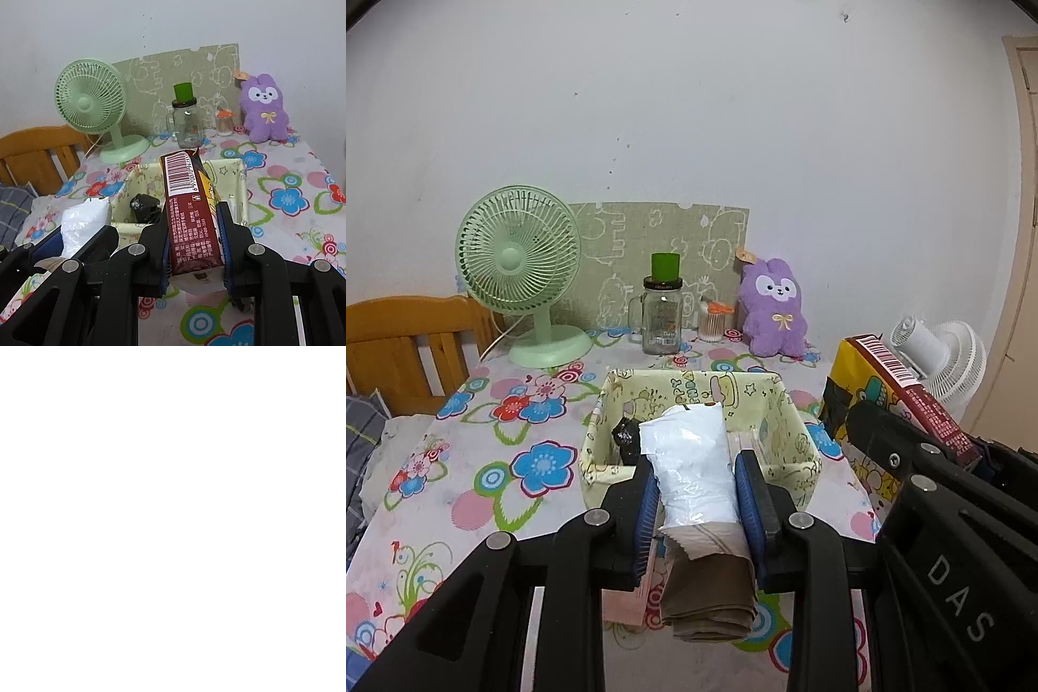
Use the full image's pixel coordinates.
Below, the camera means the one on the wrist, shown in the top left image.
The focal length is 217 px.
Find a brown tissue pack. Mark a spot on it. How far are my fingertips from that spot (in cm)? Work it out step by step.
Where the fingertips would meet: pixel (197, 213), depth ≈ 12.9 cm
Brown tissue pack: pixel (193, 211), depth ≈ 9.2 cm
Forward = object depth - fingertip depth = 9.2 - 12.9 = -3.7 cm
Right of the fingertips ≈ -0.2 cm
Down from the fingertips ≈ -1.1 cm
Total distance = sqrt(forward^2 + right^2 + down^2) = sqrt((-3.7)^2 + (-0.2)^2 + (-1.1)^2) = 3.9 cm
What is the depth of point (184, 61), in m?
0.654
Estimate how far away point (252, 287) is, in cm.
6.3
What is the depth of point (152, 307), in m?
0.237
